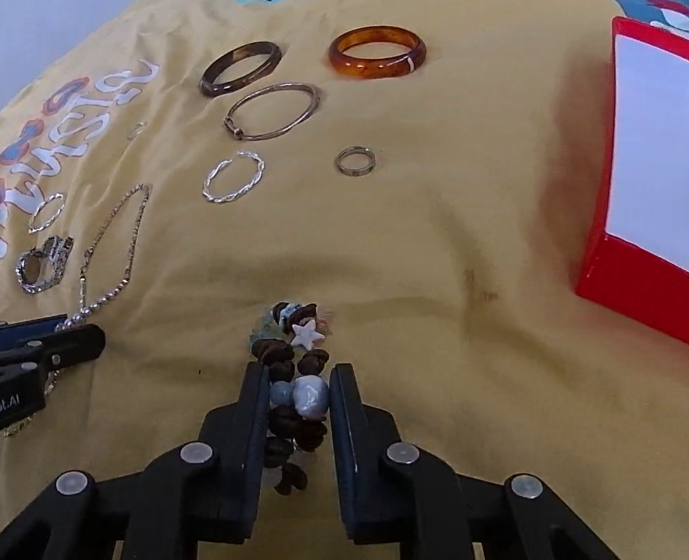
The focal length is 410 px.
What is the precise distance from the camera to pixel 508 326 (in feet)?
0.463

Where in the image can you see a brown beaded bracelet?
(300, 350)

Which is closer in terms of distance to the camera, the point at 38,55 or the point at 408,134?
the point at 408,134

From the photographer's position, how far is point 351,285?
0.166 m

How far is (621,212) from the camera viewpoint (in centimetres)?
11.4

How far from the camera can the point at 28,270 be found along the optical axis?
22.0 cm

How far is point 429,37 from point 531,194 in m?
0.184

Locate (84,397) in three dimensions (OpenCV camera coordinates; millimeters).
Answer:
(-119, 56, 157)

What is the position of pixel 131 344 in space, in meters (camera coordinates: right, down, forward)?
(-0.098, 0.031, 0.171)

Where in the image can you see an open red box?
(687, 310)

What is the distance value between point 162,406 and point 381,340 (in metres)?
0.092

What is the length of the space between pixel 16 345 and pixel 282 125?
0.664 ft

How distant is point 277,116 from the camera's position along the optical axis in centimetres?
25.7

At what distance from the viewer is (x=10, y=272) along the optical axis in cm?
22.3

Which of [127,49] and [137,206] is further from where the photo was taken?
[127,49]

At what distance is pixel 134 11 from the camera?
625 mm

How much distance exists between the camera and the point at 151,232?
0.696ft

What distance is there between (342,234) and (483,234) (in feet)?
0.205
